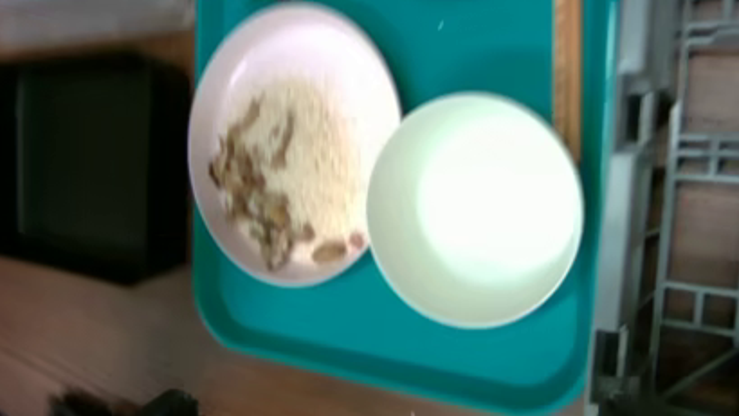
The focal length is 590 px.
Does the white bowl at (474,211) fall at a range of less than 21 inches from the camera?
Yes.
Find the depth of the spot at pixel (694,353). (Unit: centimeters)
27.7 centimeters.
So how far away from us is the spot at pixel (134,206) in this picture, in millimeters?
514 millimeters.
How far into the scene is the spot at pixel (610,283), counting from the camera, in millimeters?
211 millimeters.
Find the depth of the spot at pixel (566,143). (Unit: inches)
12.2 inches.
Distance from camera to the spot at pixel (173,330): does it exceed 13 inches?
Yes.
